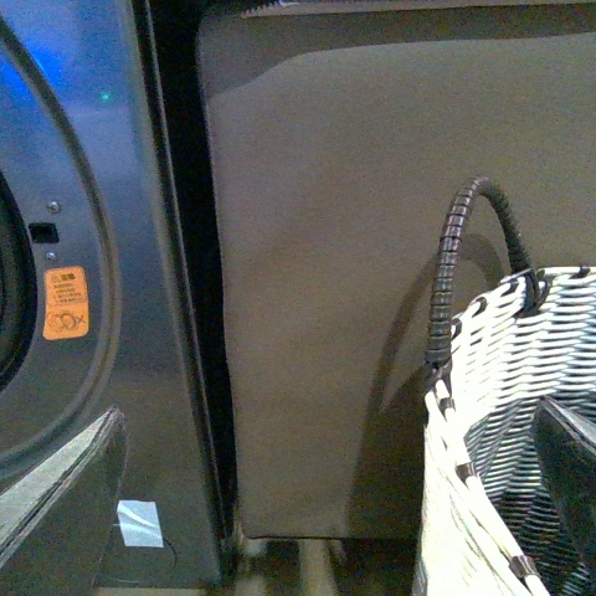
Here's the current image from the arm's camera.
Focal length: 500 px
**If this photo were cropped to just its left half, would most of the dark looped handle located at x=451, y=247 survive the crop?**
No.

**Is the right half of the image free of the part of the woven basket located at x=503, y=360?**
No.

